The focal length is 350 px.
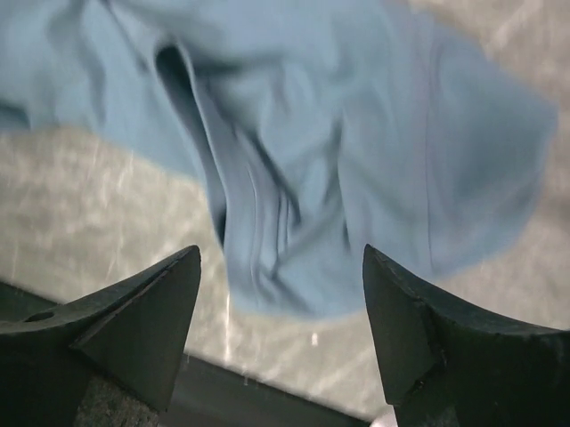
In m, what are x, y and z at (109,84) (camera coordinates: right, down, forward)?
(-0.134, -0.093, 0.253)

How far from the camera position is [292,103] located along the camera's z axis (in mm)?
262

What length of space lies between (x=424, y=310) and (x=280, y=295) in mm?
234

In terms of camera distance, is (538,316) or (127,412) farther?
(538,316)

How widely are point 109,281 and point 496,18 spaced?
0.391m

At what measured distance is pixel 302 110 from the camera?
0.262 m

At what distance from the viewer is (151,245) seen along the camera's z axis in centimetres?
32.5

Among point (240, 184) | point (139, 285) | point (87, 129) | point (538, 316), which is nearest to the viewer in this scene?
point (139, 285)

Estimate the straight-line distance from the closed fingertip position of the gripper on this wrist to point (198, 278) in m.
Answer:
0.035

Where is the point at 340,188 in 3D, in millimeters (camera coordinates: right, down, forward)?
(37, -18, 265)

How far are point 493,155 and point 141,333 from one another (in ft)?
0.845

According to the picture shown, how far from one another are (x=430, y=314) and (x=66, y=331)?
0.074 m

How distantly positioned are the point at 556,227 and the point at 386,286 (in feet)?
0.765

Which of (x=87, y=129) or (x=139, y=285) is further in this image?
(x=87, y=129)

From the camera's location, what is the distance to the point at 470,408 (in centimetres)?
6.2

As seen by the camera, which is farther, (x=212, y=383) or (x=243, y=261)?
(x=212, y=383)

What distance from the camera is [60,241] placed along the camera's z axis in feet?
1.117

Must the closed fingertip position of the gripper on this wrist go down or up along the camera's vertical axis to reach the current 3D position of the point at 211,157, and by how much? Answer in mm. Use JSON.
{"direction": "up", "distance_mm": 56}

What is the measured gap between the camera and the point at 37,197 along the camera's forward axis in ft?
1.072

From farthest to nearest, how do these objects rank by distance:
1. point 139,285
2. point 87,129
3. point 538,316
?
point 538,316 → point 87,129 → point 139,285

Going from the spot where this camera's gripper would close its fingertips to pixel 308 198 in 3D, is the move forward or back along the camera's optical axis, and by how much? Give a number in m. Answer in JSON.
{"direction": "forward", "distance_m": 0.123}

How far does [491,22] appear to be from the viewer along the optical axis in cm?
22.6

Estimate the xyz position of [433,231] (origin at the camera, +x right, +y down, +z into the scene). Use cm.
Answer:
(11.3, 1.6, 27.9)

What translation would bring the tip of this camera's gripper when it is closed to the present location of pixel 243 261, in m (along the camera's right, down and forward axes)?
(-0.033, 0.021, 0.126)

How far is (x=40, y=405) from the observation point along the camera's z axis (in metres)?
0.060

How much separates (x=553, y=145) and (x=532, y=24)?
8.3cm

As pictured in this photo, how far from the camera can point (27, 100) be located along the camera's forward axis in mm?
255
